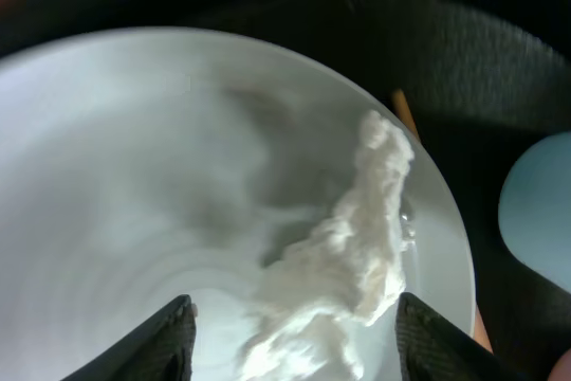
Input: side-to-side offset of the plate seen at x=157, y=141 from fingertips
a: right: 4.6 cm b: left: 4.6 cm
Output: b: left: 4.6 cm
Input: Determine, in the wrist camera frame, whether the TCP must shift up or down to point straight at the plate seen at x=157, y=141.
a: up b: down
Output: a: up
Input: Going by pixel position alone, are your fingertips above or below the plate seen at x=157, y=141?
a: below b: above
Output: a: below
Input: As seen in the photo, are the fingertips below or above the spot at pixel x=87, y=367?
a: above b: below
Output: a: above
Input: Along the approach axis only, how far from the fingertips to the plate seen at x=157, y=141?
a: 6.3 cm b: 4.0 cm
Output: b: 4.0 cm
